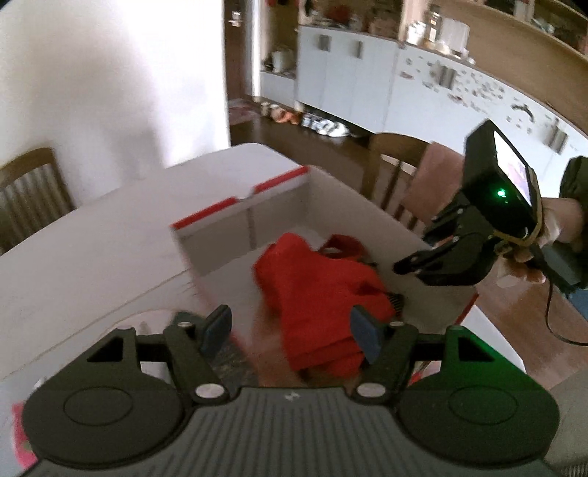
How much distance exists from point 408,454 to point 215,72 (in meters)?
1.38

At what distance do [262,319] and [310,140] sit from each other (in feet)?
6.99

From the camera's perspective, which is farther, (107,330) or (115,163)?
(115,163)

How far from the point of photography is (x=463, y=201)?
0.24 meters

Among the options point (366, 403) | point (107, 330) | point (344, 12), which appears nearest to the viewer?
point (366, 403)

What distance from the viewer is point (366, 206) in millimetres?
327

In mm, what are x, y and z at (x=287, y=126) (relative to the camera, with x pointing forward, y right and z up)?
(2389, -42, 1095)

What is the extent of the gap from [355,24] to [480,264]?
95.07 inches

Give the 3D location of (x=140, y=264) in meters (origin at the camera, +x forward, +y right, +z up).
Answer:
(0.372, -0.231, -0.031)

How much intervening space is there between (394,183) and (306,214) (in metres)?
0.46

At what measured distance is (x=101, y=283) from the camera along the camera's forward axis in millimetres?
341

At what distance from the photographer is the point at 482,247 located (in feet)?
0.56

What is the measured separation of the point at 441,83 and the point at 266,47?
6.265ft

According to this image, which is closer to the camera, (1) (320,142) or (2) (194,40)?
(2) (194,40)

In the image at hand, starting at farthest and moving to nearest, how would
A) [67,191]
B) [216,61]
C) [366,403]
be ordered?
1. [216,61]
2. [67,191]
3. [366,403]

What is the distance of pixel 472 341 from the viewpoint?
7.6 centimetres

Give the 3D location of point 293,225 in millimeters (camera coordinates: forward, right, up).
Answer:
(433, 2, 30)

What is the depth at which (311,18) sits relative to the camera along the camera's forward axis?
70.36 inches

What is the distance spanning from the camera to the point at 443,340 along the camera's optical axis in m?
0.08

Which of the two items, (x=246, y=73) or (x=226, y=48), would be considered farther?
(x=246, y=73)

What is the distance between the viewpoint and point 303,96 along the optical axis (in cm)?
229.6

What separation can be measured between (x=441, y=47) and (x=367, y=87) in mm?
664

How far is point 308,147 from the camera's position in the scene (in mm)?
2110
